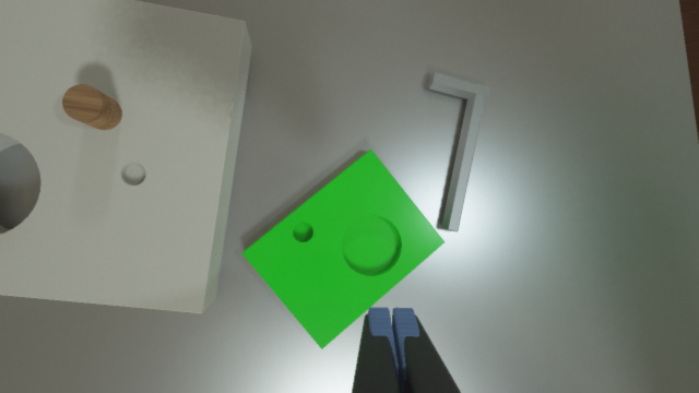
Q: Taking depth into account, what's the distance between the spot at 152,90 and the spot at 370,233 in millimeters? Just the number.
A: 124
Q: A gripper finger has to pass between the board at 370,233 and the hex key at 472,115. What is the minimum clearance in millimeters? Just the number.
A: 5
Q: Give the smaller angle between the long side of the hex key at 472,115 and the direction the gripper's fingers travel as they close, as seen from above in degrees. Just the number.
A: 78
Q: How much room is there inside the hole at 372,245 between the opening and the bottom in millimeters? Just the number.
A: 5
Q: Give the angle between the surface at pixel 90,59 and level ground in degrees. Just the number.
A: 0
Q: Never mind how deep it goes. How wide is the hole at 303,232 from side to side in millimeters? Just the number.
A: 10
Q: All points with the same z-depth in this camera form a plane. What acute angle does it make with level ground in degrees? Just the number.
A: 8
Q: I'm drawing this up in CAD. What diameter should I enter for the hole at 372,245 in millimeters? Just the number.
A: 32
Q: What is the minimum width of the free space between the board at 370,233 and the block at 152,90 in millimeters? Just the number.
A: 11
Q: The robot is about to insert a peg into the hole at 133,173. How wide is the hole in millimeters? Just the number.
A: 10
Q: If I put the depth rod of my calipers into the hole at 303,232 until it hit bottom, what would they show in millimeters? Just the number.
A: 6
